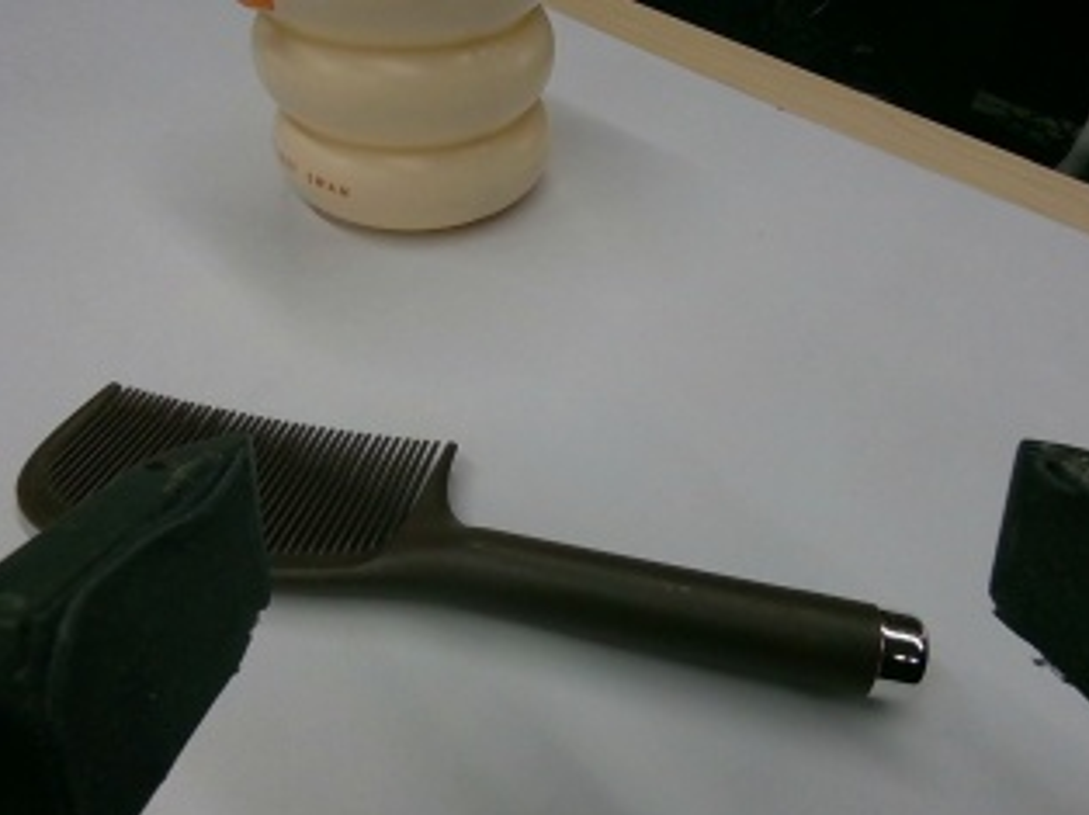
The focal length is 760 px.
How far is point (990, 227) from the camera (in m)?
0.288
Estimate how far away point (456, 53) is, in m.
0.226
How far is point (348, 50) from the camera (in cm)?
22.1
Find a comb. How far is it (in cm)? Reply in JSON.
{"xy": [404, 528], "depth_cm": 17.1}
